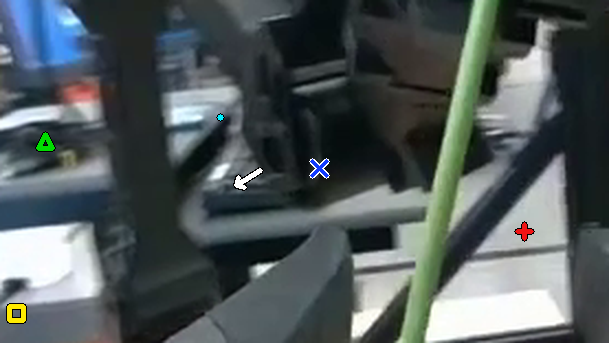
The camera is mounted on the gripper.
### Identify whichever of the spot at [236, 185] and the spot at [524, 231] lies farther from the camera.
spot at [524, 231]

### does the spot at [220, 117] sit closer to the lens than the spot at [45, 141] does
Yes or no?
No.

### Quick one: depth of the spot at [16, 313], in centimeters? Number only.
298.6

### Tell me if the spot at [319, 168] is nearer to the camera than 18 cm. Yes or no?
No.

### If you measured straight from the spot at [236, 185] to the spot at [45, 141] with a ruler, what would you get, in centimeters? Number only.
25.6

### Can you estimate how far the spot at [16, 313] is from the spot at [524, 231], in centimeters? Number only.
204.1

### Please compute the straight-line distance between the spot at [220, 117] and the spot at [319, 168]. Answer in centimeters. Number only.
91.6

